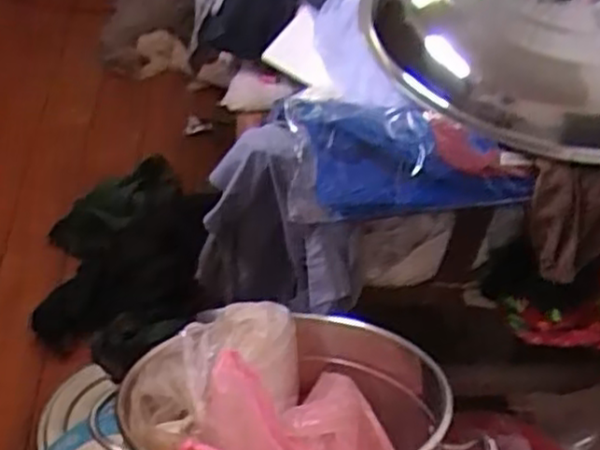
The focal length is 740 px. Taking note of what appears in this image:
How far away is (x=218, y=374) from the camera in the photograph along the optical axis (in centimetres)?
81.3

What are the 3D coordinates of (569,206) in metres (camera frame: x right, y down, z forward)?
(0.378, -0.026, 1.063)

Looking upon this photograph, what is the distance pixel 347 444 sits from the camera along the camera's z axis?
0.806 metres

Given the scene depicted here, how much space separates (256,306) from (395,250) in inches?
14.47

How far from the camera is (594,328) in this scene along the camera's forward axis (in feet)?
4.022

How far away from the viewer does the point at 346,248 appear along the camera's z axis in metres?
1.118

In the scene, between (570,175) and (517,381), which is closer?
(570,175)

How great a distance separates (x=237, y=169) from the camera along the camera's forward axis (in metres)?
1.092

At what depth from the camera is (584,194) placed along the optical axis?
105.4cm

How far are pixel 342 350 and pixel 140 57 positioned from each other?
1876 mm

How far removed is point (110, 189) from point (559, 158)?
121.0 centimetres

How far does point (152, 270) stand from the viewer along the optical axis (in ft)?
5.343

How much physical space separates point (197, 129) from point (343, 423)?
4.858ft

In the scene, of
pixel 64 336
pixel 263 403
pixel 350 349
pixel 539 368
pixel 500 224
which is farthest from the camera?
pixel 64 336

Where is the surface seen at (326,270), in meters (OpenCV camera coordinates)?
(0.040, 0.069, 1.139)

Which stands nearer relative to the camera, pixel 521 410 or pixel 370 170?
pixel 370 170

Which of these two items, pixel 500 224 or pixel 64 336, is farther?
pixel 64 336

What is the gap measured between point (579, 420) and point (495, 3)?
2.780ft

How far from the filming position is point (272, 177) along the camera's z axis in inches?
44.44

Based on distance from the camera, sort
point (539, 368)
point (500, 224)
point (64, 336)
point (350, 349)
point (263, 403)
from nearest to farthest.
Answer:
point (263, 403) < point (350, 349) < point (500, 224) < point (539, 368) < point (64, 336)

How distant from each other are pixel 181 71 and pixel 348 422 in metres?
1.834

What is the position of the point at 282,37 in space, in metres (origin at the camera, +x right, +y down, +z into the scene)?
(-0.036, -0.380, 1.514)

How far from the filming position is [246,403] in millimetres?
819
